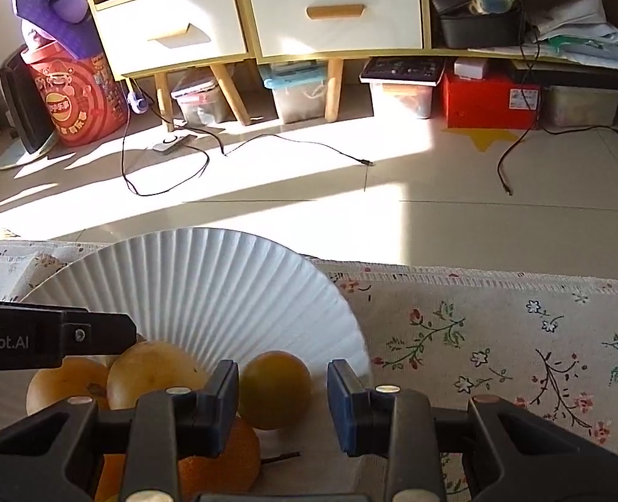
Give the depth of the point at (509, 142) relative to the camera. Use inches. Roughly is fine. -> I'd say 36in.
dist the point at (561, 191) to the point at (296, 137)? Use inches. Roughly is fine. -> Around 23in.
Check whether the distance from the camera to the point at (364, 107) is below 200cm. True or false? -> true
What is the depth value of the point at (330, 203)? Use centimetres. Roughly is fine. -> About 83cm.
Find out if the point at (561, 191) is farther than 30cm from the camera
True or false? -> true
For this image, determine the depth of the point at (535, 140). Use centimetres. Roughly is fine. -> 91cm, roughly.
